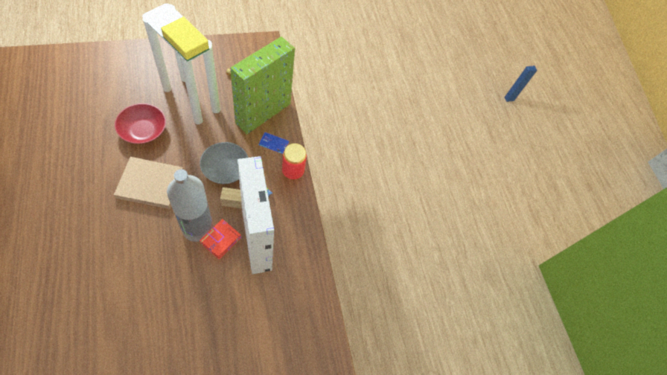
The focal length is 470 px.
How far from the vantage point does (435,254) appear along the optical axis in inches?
84.50

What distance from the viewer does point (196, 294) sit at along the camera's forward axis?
1.257 meters

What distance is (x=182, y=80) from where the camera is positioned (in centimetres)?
157.5

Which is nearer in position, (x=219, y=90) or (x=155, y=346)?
(x=155, y=346)

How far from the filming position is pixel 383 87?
2.572 m

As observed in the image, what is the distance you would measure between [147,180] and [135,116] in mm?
248

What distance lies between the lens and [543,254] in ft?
7.288

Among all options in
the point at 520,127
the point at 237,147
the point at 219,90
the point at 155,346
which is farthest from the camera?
the point at 520,127

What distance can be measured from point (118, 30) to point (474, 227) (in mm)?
2124

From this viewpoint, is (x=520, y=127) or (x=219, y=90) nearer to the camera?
(x=219, y=90)

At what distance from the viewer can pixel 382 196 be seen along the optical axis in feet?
7.391

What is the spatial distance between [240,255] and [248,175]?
1.039ft

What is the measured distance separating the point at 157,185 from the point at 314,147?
1071mm

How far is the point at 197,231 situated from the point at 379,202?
44.80 inches

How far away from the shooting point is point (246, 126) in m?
1.475

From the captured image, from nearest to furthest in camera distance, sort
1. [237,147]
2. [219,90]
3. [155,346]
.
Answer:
[155,346] → [237,147] → [219,90]

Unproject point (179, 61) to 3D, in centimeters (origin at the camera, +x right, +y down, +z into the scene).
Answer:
(-49.5, -40.4, 149.2)

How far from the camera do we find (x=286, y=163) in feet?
4.547

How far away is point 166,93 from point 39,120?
1.263ft

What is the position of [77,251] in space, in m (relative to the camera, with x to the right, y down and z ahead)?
(-0.698, 0.173, 1.268)

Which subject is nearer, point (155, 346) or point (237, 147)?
point (155, 346)

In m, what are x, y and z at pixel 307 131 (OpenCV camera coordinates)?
(-0.134, -0.286, 2.369)

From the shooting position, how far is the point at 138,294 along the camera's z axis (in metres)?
1.237
